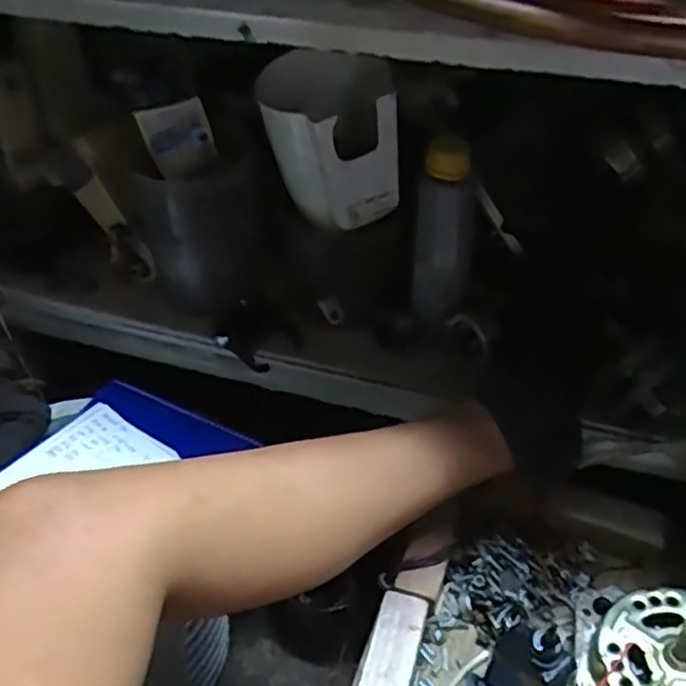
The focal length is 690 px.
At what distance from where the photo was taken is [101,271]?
2.715 ft

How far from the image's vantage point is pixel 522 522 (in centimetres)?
66.2

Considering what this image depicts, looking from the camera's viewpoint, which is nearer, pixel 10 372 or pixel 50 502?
pixel 50 502

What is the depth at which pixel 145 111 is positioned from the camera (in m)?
0.69

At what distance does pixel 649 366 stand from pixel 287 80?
41.4 cm

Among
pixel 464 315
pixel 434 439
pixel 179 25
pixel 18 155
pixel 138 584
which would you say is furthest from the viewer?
pixel 18 155

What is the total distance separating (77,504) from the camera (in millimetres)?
408

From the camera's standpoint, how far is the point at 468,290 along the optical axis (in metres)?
0.71

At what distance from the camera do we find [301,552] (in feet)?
1.56

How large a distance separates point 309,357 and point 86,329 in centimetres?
26.9

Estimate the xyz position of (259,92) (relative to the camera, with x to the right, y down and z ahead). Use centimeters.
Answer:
(-7.8, -23.2, 64.2)

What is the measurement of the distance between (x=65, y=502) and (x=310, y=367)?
13.62 inches

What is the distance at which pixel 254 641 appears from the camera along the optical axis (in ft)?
3.17

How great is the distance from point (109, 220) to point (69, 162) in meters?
0.07

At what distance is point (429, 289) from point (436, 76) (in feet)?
0.72

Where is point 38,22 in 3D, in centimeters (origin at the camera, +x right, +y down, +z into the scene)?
(-22.8, -24.0, 52.0)

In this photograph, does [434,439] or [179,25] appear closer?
[179,25]

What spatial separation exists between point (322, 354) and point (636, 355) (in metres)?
0.31

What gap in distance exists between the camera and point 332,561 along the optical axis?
496 mm

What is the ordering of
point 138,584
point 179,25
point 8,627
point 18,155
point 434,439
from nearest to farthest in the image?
point 8,627, point 138,584, point 179,25, point 434,439, point 18,155

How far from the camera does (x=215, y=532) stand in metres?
0.44

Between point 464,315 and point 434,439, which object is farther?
point 464,315

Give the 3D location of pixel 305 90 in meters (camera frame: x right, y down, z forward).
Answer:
(-0.034, -0.230, 0.629)
